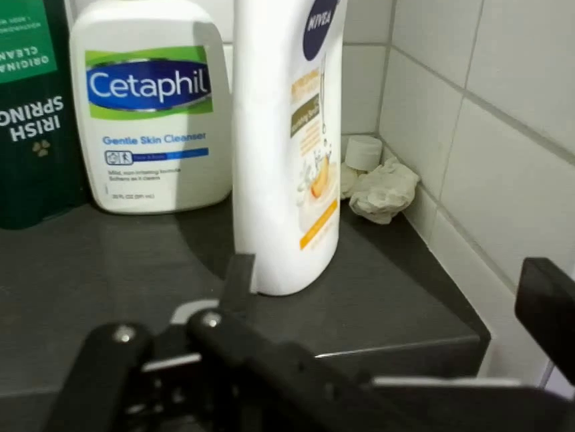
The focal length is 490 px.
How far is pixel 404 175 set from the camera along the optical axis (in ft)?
1.123

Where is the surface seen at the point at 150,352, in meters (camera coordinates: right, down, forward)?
(-0.029, 0.029, 0.106)

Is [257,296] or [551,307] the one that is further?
[257,296]

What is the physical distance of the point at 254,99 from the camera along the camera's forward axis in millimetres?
216

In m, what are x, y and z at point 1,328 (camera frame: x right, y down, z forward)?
(-0.153, 0.060, 0.265)

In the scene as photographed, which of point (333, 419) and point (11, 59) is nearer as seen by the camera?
point (333, 419)

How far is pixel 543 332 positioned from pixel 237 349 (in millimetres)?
96

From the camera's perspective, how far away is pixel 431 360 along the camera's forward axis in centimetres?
26.9

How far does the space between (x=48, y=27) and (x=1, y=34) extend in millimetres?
28

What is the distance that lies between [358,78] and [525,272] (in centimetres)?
26.9

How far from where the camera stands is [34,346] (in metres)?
0.254

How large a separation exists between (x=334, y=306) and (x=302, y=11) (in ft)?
0.522

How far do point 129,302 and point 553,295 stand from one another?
0.730 ft

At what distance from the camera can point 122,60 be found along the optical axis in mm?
300

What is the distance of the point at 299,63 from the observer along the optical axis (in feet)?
0.767

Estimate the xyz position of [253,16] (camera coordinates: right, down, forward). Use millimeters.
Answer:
(-14, -84, 208)

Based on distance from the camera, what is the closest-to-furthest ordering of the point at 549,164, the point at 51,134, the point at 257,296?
1. the point at 549,164
2. the point at 257,296
3. the point at 51,134

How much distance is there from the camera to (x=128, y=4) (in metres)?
0.294

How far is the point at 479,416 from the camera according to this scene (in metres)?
0.086

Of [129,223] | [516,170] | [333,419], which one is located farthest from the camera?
[129,223]

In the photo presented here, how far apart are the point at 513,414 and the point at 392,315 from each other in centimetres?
19.5

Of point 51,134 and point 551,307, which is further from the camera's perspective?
point 51,134

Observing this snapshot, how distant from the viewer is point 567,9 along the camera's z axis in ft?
0.652
